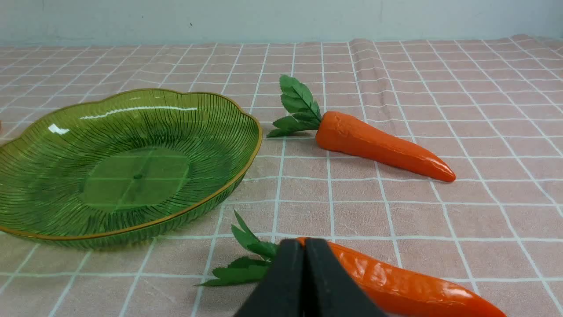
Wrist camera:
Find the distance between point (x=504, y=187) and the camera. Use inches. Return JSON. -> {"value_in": 14.5}
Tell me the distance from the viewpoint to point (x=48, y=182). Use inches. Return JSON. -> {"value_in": 14.8}
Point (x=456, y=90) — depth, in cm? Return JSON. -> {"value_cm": 54.5}
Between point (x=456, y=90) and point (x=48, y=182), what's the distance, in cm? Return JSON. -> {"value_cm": 49.8}
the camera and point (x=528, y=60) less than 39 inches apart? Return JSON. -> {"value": true}
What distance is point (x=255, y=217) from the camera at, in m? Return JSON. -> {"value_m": 0.343}
